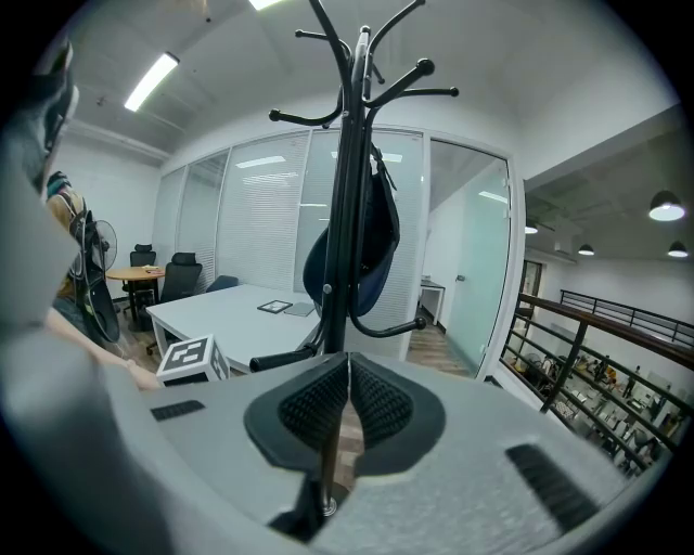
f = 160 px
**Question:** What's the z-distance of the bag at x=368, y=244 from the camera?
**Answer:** 0.26 m

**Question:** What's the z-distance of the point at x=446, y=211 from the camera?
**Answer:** 2.46 m

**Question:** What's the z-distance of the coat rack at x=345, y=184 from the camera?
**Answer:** 0.20 m

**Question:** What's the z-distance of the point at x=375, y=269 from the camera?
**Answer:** 0.25 m

